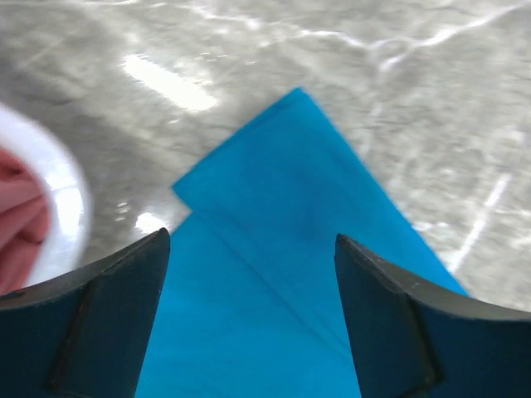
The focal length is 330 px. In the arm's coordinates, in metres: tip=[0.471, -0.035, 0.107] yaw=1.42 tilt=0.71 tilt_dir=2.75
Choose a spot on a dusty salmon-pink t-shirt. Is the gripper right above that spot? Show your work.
Dusty salmon-pink t-shirt: at (25, 223)
Going straight down, the gripper lands at: (232, 201)
Offset right in the picture: about -0.137 m
Offset up in the picture: about -0.011 m
Picture right, in the arm's axes = (cos(yaw), sin(yaw)) = (cos(1.42), sin(1.42)) = (0.150, 0.989)
Picture up, in the arm's axes = (-sin(yaw), cos(yaw)) = (-0.989, 0.150)
Move = offset right * picture right + offset up * picture up = -0.137 * (0.150, 0.989) + (-0.011) * (-0.989, 0.150) = (-0.010, -0.137) m
New position = tip + move = (0.471, -0.035) + (-0.010, -0.137) = (0.461, -0.172) m
Distance to move = sqrt((-0.010)^2 + (-0.137)^2) = 0.137 m
Lined up (within 0.02 m)? 0.137 >= 0.02, so no
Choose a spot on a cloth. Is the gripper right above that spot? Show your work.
Cloth: at (250, 322)
Going straight down, the gripper lands at: (232, 201)
Offset right in the picture: about 0.014 m
Offset up in the picture: about -0.102 m
Picture right, in the arm's axes = (cos(yaw), sin(yaw)) = (cos(1.42), sin(1.42)) = (0.150, 0.989)
Picture up, in the arm's axes = (-sin(yaw), cos(yaw)) = (-0.989, 0.150)
Move = offset right * picture right + offset up * picture up = 0.014 * (0.150, 0.989) + (-0.102) * (-0.989, 0.150) = (0.103, -0.001) m
New position = tip + move = (0.471, -0.035) + (0.103, -0.001) = (0.574, -0.036) m
Distance to move = sqrt(0.103^2 + (-0.001)^2) = 0.103 m
Lined up (within 0.02 m)? 0.103 >= 0.02, so no
